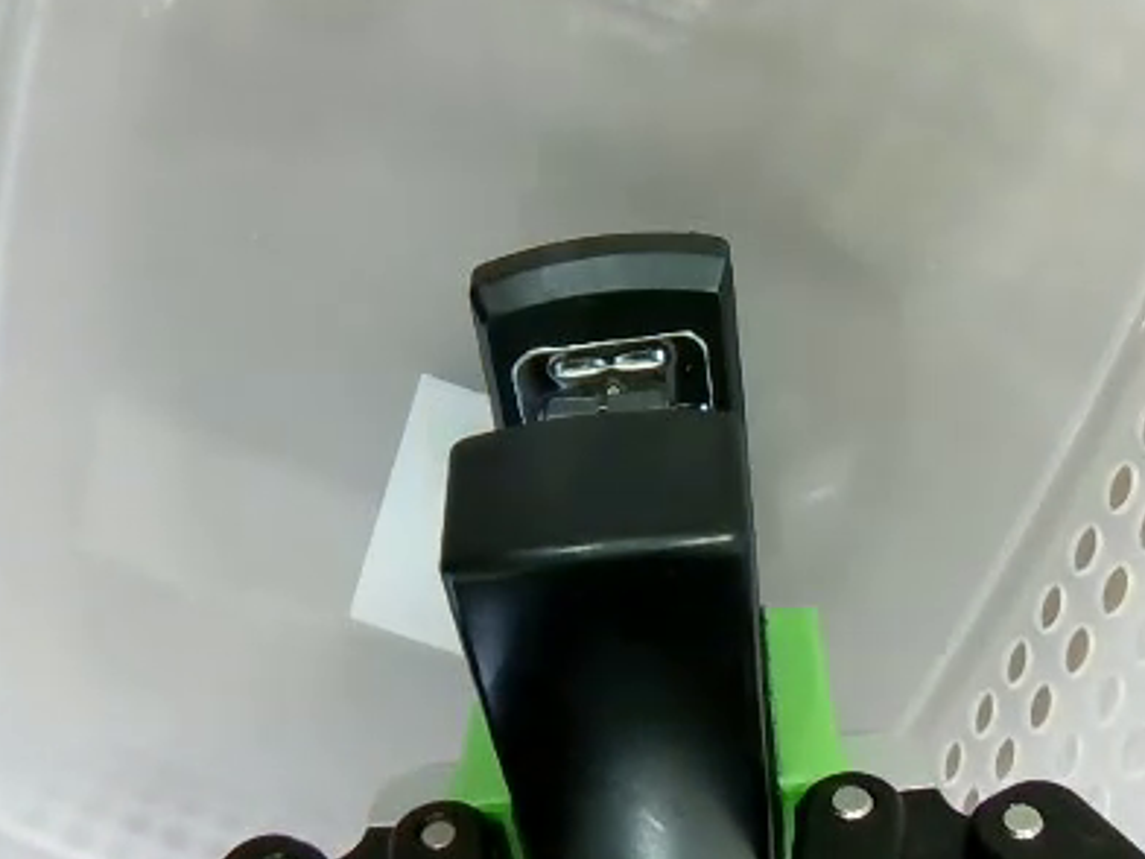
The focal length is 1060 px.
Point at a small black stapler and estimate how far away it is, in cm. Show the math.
Position in the image: (620, 699)
Edge pixels: (463, 642), (759, 615)
Span in the image = √((759 − 463)² + (642 − 615)²) = 297 px
Real span ≈ 2.7 cm
Distance from the camera = focal length × real span ÷ span in the image = 1060 × 2.7 ÷ 297 = 9.6 cm
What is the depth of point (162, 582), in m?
0.185
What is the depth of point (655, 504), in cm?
9.1
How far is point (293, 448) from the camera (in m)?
0.172
